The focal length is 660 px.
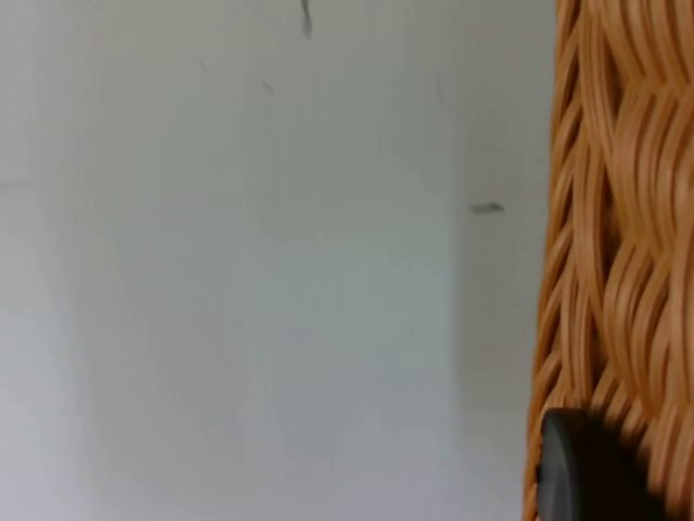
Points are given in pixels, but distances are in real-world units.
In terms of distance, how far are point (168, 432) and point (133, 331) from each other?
0.130 feet

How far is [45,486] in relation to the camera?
0.226 meters

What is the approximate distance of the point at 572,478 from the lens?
11.7 cm

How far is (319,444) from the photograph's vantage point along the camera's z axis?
10.29 inches

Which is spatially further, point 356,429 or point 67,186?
point 356,429

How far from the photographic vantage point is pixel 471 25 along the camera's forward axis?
9.33 inches

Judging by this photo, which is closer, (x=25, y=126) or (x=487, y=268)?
(x=25, y=126)

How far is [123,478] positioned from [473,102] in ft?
0.599

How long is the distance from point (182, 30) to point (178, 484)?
156 mm

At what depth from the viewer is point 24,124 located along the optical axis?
20.2 centimetres

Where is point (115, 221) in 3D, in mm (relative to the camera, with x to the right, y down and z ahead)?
(-76, -16, 217)

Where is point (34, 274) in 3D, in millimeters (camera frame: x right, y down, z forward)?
(-100, 1, 211)

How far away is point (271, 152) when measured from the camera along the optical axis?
0.747 ft

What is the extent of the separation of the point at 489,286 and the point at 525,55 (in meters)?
0.087

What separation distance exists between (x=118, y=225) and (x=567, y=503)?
0.163 metres

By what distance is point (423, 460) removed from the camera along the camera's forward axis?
0.923ft

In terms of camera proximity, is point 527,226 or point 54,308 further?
point 527,226

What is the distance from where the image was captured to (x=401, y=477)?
0.915 feet

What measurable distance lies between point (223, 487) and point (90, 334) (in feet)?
0.252

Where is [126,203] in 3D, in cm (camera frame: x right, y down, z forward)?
(-7.3, -2.2, 21.7)

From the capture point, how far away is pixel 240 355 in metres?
0.241
